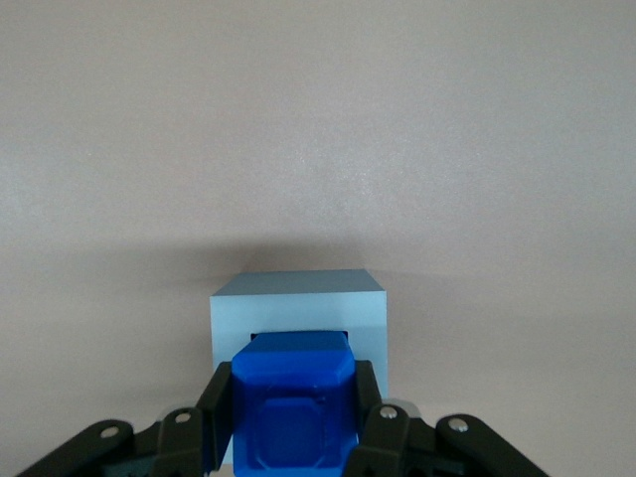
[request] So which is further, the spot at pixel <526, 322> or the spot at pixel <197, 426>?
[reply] the spot at pixel <526, 322>
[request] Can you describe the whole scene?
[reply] The view looks over a plain, pale greyish-beige surface that is mostly empty, with soft shadows across it. Near the bottom, a light blue box-like object sits behind a shiny dark blue block-shaped one. Black gripper arms with silver screws reach in from the bottom on both sides of the dark blue piece.
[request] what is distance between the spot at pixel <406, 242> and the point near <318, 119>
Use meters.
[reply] 0.107 m
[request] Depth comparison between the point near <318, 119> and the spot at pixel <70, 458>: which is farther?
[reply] the point near <318, 119>
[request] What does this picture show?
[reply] A gripper with black jaws is around a dark blue block-shaped object, in front of a light blue box-like object on a plain pale surface.
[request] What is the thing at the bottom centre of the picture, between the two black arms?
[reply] A shiny dark blue block-shaped object
